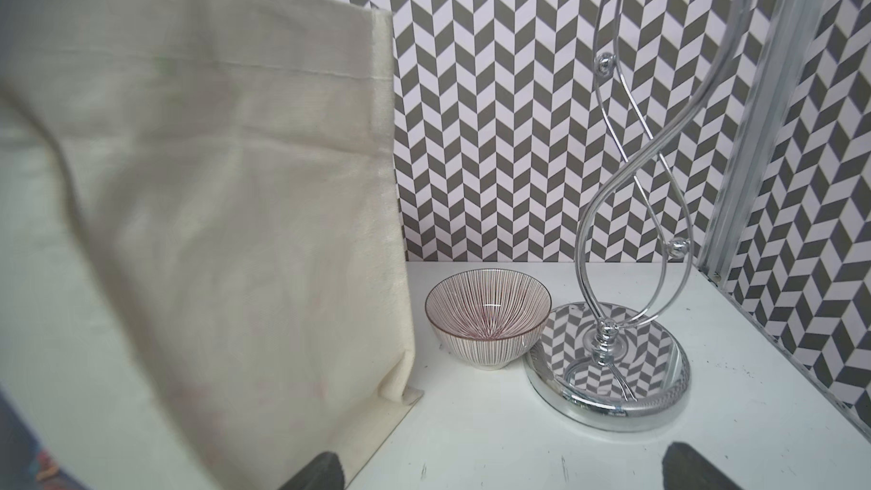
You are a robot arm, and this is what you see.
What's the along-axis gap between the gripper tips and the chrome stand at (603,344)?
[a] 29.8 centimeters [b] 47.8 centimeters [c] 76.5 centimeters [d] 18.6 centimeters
d
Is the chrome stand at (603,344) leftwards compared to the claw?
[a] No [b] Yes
a
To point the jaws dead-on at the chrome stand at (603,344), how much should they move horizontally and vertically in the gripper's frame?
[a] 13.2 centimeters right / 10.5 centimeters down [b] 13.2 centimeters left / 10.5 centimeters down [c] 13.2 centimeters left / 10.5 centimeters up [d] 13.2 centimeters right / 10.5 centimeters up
a
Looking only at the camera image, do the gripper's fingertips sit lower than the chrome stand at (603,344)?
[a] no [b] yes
b
